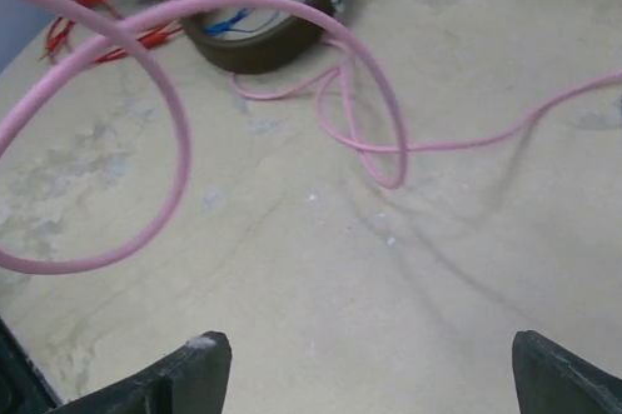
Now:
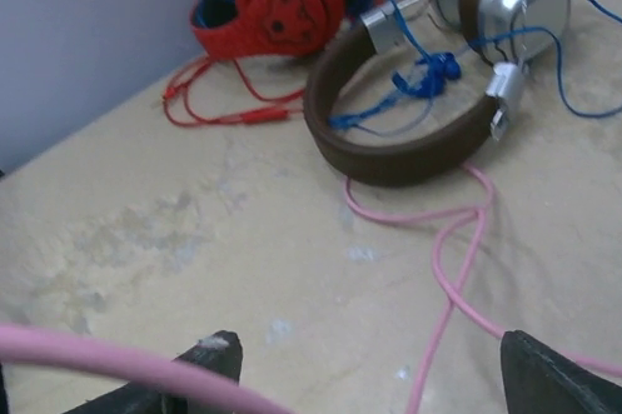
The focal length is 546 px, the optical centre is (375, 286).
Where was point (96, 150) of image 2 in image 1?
[0, 111]
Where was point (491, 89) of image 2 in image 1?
out of view
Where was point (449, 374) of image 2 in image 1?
[346, 186]
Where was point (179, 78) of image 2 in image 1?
[55, 29]
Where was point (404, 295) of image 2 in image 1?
[300, 145]
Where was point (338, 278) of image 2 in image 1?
[247, 148]
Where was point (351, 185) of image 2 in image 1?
[237, 79]
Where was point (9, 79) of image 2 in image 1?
out of view
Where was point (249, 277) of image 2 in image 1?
[176, 168]
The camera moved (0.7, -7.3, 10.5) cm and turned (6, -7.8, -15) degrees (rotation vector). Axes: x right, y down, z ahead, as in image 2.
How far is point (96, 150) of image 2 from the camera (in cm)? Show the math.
In image 1: (0, 111)
Lens distortion: too large to triangulate
Depth by eye ~ 49.2 cm
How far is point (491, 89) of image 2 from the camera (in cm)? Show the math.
In image 1: out of view, so can't triangulate
Depth by eye ~ 33.2 cm
